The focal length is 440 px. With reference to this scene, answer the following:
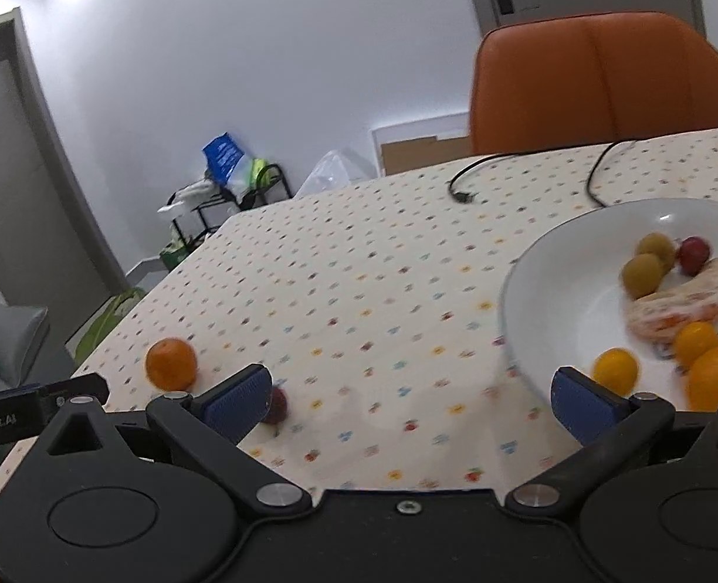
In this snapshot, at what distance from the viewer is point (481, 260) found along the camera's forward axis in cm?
32.7

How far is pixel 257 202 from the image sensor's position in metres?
1.957

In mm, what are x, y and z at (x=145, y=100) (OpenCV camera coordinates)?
(-1160, -973, 1965)

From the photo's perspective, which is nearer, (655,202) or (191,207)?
(655,202)

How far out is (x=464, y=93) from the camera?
152.9cm

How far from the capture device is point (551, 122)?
0.535 meters

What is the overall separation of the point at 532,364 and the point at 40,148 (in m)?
2.954

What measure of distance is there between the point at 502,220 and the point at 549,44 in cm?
36.4

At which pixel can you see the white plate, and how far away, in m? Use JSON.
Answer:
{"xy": [544, 264], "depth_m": 0.245}

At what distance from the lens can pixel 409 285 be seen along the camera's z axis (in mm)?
333

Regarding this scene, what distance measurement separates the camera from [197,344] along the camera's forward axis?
363mm

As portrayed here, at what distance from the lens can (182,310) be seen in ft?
1.407

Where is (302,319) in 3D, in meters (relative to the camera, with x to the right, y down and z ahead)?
(-0.045, 0.022, 0.343)

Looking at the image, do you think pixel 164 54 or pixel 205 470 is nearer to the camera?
pixel 205 470

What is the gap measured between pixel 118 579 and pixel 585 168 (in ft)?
1.578

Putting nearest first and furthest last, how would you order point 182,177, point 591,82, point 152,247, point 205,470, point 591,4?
point 205,470 < point 591,82 < point 591,4 < point 182,177 < point 152,247

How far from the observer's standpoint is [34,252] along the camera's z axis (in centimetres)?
208.8

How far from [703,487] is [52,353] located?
176.1 cm

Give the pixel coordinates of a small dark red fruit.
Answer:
[277, 405]
